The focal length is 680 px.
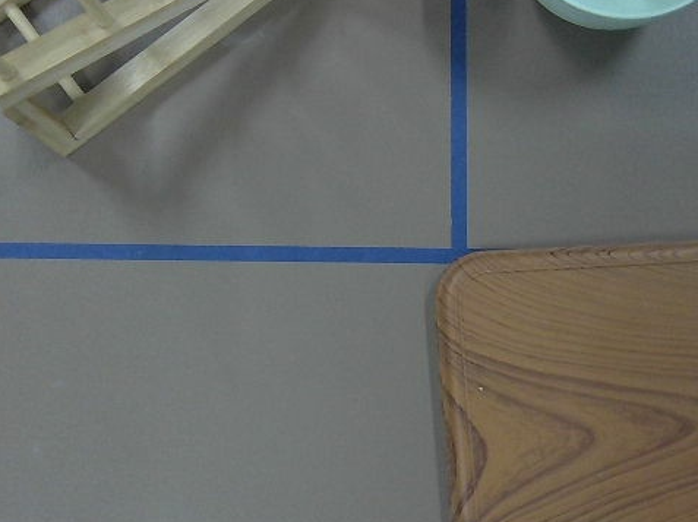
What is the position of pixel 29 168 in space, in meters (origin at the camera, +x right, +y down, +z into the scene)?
(-0.209, -0.060, 0.445)

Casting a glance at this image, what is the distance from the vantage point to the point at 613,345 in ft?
1.35

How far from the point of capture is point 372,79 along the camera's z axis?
447 millimetres

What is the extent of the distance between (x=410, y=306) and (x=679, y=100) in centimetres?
22.0

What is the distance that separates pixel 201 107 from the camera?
44.7 cm

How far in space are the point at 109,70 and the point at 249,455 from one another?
0.873 feet

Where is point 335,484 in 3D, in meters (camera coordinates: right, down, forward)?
(-0.008, 0.137, 0.416)

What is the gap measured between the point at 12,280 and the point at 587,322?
362 mm

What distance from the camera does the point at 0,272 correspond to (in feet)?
1.43

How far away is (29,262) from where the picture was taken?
0.44 m

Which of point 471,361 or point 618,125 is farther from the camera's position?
point 618,125

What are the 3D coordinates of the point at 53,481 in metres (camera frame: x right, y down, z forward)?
(-0.183, 0.137, 0.421)

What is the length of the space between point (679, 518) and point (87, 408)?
364mm

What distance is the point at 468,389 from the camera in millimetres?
410

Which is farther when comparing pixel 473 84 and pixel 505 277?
pixel 473 84

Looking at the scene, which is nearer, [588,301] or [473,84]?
[588,301]

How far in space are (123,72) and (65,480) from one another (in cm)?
25.9

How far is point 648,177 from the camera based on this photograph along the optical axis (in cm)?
43.4

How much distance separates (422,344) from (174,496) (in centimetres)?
17.9

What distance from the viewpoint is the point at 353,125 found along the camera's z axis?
0.44 m

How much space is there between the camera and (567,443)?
40.5 cm
